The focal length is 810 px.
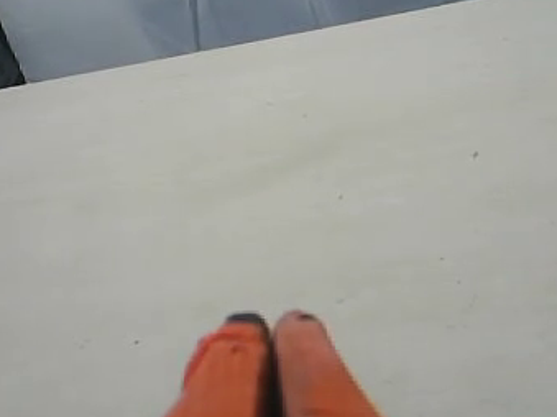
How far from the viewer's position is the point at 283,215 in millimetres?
475

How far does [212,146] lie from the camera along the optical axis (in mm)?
559

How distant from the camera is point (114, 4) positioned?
0.80 m

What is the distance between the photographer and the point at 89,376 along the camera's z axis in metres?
0.40

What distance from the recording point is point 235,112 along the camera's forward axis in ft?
1.95

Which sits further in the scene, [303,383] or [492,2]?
[492,2]

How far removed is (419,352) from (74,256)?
0.22 metres

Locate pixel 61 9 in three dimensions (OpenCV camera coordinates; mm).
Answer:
(-217, -200, 797)

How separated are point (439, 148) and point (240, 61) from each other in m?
0.23

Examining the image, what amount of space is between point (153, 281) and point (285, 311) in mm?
84

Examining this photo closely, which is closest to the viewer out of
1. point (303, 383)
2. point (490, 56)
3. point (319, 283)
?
point (303, 383)

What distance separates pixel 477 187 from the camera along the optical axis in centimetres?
45.8

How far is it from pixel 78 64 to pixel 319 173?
42.2 centimetres

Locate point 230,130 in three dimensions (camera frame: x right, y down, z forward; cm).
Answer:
(-3.4, -5.6, 57.4)

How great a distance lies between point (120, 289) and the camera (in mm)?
453

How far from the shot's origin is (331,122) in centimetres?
55.4

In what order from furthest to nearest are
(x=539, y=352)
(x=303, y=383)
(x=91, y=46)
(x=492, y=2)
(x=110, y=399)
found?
1. (x=91, y=46)
2. (x=492, y=2)
3. (x=110, y=399)
4. (x=539, y=352)
5. (x=303, y=383)

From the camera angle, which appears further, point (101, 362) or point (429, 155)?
point (429, 155)

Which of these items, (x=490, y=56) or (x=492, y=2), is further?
(x=492, y=2)

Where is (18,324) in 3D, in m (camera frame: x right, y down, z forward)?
(-0.142, 0.063, 0.448)

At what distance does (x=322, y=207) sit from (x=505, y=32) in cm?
24.1

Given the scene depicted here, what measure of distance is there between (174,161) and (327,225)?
14.3 centimetres

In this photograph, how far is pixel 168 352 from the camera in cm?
40.4
